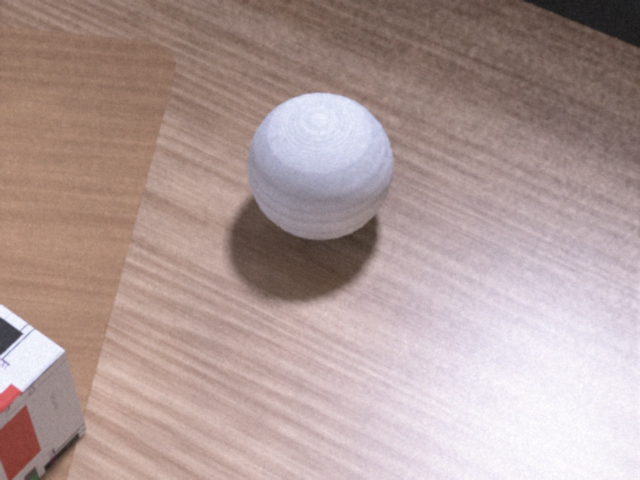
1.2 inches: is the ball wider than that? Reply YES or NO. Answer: YES
